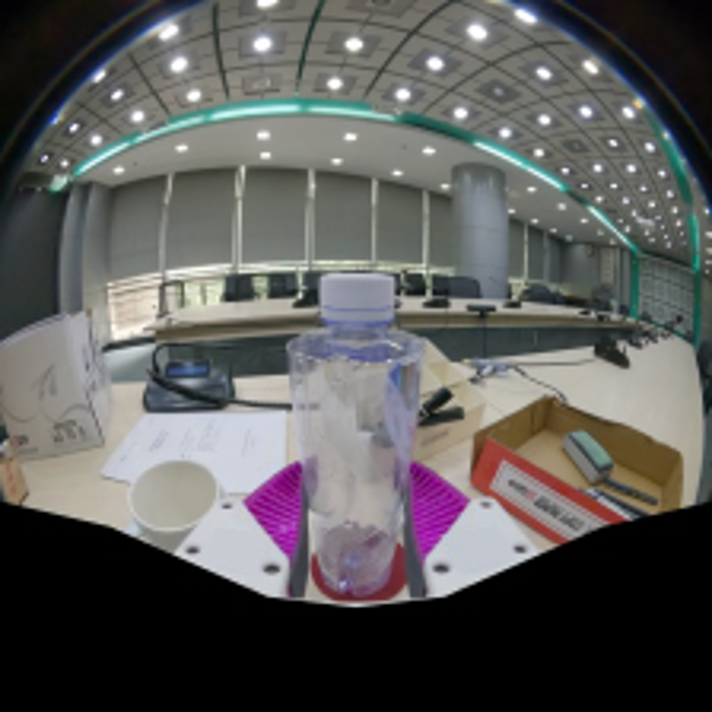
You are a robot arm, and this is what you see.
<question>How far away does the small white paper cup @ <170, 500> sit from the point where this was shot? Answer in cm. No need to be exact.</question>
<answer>Its depth is about 16 centimetres.</answer>
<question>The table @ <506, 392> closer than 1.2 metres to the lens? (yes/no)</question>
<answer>yes</answer>
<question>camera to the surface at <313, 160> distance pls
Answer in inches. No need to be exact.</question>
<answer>Estimated at 155 inches.</answer>
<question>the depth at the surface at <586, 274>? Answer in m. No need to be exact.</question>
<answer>It's roughly 6.62 metres from the lens.</answer>
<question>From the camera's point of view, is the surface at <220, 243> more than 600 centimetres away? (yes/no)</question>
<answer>no</answer>
